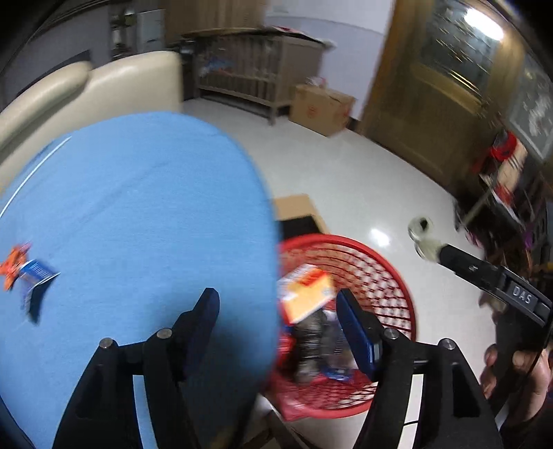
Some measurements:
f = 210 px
The distance between the camera and the box at (306,297) comes out to 27.7 centimetres.
Depth comparison of the spot at (284,103) and the spot at (382,291): the farther is the spot at (284,103).
Measured from the camera, the closer of the spot at (114,280) and the spot at (289,181) is the spot at (114,280).
